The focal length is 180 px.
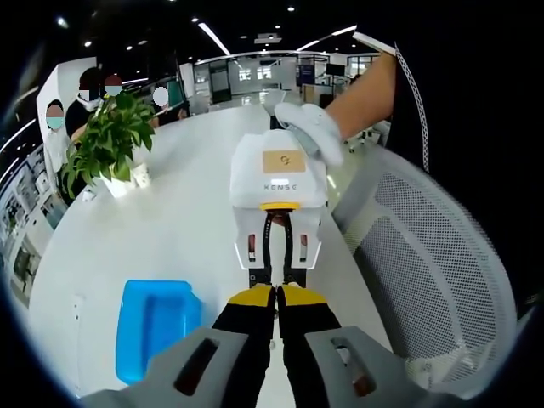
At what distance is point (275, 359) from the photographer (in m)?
0.160

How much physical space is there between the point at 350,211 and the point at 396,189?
0.341 feet

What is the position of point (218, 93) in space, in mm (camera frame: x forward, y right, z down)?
(4598, -1774, -3477)

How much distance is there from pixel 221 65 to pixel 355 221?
5.922 metres

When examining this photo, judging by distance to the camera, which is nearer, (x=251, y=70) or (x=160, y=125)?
(x=160, y=125)

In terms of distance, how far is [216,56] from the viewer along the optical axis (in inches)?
149.03

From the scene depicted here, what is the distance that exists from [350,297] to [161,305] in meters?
0.290

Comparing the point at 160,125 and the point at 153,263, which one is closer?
the point at 153,263

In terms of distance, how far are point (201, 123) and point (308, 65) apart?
5061mm

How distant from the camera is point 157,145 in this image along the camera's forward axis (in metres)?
0.821

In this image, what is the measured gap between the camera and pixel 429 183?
0.182m

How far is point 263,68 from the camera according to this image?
4296 millimetres

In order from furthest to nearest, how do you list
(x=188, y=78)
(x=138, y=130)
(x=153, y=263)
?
1. (x=188, y=78)
2. (x=138, y=130)
3. (x=153, y=263)

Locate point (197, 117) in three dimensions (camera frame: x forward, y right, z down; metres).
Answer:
(1.272, -0.654, -0.729)

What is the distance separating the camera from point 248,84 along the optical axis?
4594mm

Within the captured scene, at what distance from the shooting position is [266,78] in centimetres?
451.8

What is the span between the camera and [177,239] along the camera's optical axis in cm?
31.6
